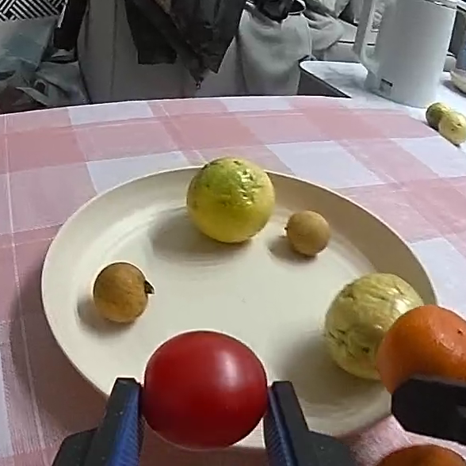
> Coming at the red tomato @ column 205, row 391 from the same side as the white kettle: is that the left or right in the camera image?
Right.
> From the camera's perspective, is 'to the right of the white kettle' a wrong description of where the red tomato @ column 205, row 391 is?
Yes.
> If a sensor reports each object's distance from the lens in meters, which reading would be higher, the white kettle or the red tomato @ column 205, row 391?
The white kettle.
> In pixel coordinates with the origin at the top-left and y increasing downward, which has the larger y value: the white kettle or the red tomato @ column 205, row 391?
The red tomato.
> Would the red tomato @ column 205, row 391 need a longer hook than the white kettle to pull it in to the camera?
No.
